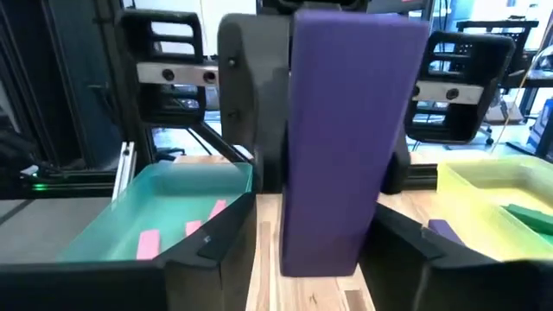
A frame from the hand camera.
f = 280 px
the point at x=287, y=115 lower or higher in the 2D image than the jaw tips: higher
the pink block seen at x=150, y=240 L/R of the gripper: left
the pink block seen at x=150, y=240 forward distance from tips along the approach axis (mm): 220
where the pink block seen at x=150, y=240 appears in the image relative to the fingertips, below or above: below
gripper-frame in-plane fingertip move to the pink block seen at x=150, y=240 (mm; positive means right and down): (-192, 187)
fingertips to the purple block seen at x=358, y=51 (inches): 2.6
